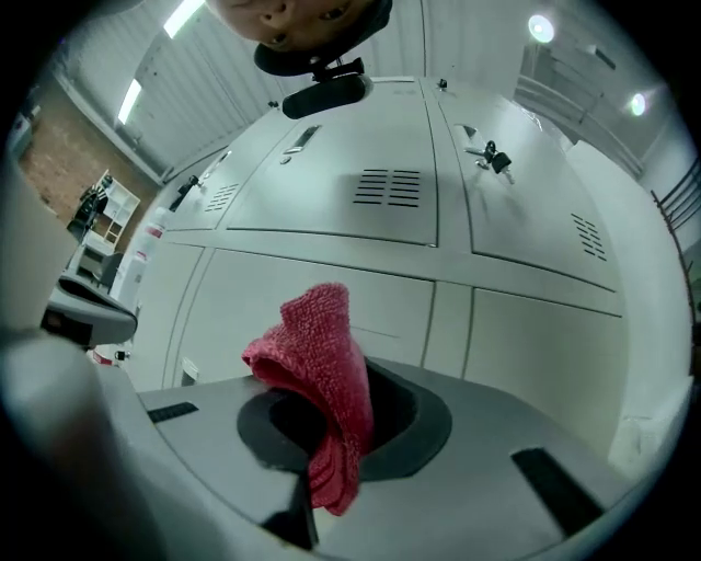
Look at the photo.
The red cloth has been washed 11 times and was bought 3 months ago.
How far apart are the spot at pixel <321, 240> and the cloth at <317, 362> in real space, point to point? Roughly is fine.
About 12 cm.

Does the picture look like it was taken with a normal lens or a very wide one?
It looks like a very wide fisheye lens, with curved lines and dark corners.

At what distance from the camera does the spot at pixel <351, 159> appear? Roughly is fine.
About 20 cm.

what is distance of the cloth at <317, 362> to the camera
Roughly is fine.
About 6 cm.

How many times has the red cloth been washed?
The red cloth has been washed 11 times.

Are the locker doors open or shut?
The locker doors are shut.

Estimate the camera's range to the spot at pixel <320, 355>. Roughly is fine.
About 6 cm.

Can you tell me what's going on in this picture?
A red cloth is at the gripper in front of a bank of pale metal lockers, with part of a person's face visible at the top edge.

